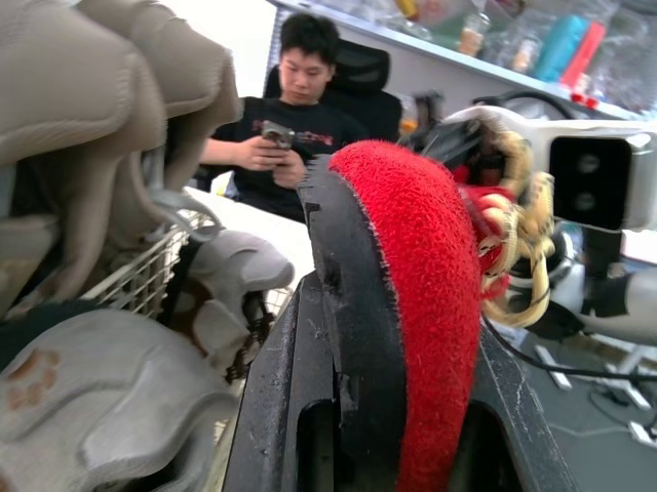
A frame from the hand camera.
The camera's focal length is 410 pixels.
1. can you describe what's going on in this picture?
a black gripper with a fuzzy red strip is in front of the camera, with grey shoes in a wire basket on the left and a man in a black t-shirt sitting behind, looking at something in his hands.
2. Of the point located at column 344, row 296 and the seated person located at column 297, row 113, which has the smaller depth?
the point located at column 344, row 296
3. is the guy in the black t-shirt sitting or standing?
sitting down
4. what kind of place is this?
a cluttered workshop or lab
